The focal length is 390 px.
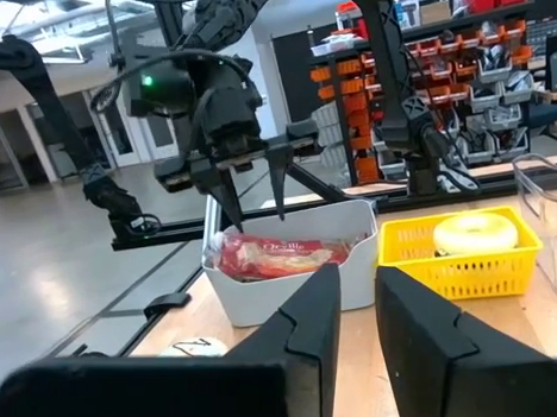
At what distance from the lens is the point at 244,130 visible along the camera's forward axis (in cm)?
40.4

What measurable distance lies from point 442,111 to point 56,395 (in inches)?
90.71

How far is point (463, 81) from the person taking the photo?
6.469 ft

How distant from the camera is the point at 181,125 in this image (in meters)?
0.443

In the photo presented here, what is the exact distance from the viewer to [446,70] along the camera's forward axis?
196.8 centimetres

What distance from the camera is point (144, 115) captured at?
432 millimetres

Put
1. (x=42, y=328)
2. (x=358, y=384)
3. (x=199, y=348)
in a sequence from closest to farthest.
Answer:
(x=358, y=384)
(x=199, y=348)
(x=42, y=328)

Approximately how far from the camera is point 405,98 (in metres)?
0.586

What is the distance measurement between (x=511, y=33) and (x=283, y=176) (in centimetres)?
199.7

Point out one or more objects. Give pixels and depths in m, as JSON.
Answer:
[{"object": "bag", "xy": [275, 253], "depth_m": 0.454}]

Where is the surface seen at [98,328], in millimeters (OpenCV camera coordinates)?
(-1027, 692, 2306)

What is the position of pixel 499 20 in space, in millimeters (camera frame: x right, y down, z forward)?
(1114, -952, 1826)

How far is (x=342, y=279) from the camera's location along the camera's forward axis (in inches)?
15.63

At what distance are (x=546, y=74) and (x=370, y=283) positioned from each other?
206.7cm

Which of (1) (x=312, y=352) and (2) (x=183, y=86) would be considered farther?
(2) (x=183, y=86)

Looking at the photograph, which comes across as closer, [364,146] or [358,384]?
[358,384]

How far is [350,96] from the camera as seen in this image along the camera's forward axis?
2539 millimetres

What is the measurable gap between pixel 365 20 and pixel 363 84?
199.3 centimetres
